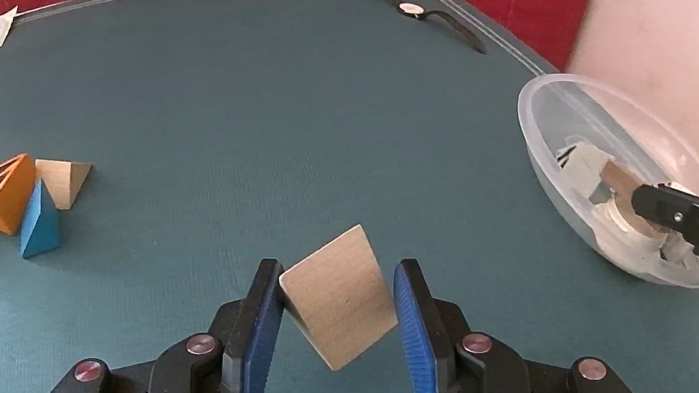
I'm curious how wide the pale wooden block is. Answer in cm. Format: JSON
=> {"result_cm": 3.0}
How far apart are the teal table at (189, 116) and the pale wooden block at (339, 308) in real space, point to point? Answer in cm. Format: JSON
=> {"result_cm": 20.2}
